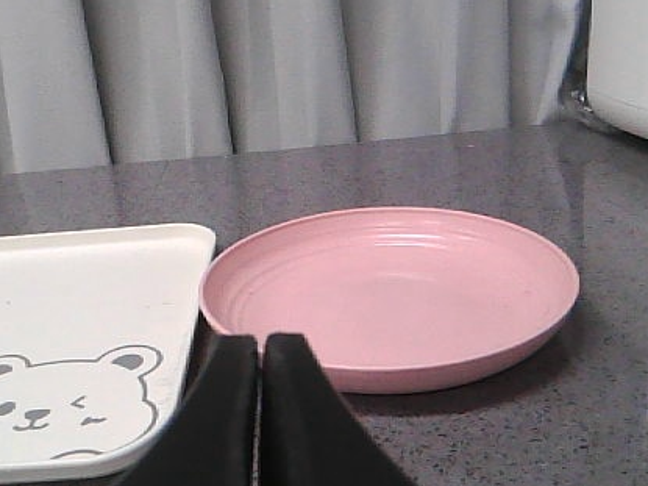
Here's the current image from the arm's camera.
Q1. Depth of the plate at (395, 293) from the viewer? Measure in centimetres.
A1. 45 cm

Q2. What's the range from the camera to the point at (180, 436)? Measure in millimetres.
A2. 86 mm

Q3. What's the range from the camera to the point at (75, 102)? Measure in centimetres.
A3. 76 cm

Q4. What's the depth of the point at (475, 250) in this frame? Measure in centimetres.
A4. 47 cm

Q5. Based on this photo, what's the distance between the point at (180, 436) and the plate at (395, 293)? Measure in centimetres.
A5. 37 cm

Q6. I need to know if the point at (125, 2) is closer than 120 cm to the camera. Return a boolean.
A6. true

